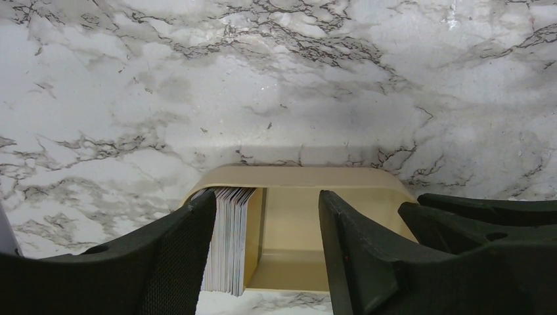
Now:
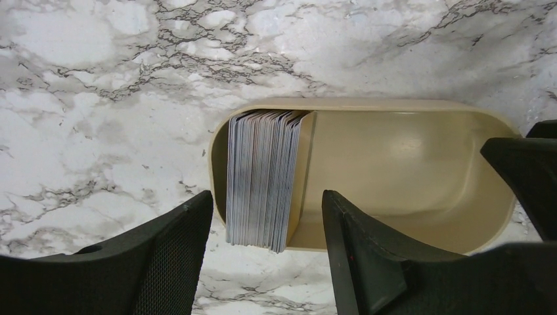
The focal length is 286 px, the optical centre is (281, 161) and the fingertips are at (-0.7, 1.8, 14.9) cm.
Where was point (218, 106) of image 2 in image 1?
[297, 82]
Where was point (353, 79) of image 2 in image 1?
[432, 80]
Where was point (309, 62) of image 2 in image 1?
[397, 56]
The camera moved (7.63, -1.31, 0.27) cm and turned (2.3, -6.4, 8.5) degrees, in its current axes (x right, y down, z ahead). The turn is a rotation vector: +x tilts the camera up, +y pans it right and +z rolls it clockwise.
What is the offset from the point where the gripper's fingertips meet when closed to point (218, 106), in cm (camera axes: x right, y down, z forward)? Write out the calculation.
Match in image 1: (297, 82)
Lens distortion: small
Corrected for the turn = (297, 82) rotated by (-2.3, 6.4, -8.5) degrees = (318, 90)
Parallax in x = 318 - 218 = 100 px
Pixels from centre = 318 - 281 = 37 px
Depth = (focal length × move right - pixels from centre × move ahead) / parallax = (286 × 7.63 - 37 × 0.27) / 100 = (2182.18 - 9.99) / 100 = 2172.19 / 100 = 21.7 cm
Right of the camera = (x - centre x) × depth / focal length = (218 - 281) × 21.7 / 286 = -4.8 cm
Down from the camera = (y - centre y) × depth / focal length = (106 - 161) × 21.7 / 286 = -4.2 cm
Offset = (right, down, depth) - fingertips = (-4.8, -4.2, 21.7) - (-0.7, 1.8, 14.9) = (-4.1, -6.0, 6.8) cm
Would closing now pinch that exact spot? no
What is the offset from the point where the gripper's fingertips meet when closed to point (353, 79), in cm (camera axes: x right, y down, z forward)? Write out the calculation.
Match in image 1: (432, 80)
Lens distortion: small
Corrected for the turn = (432, 80) rotated by (-2.3, 6.4, -8.5) degrees = (459, 62)
Parallax in x = 459 - 353 = 106 px
Pixels from centre = 459 - 281 = 178 px
Depth = (focal length × move right - pixels from centre × move ahead) / parallax = (286 × 7.63 - 178 × 0.27) / 106 = (2182.18 - 48.06) / 106 = 2134.12 / 106 = 20.1 cm
Right of the camera = (x - centre x) × depth / focal length = (353 - 281) × 20.1 / 286 = 5.1 cm
Down from the camera = (y - centre y) × depth / focal length = (79 - 161) × 20.1 / 286 = -5.8 cm
Offset = (right, down, depth) - fingertips = (5.1, -5.8, 20.1) - (-0.7, 1.8, 14.9) = (5.8, -7.6, 5.2) cm
Would closing now pinch that exact spot? no
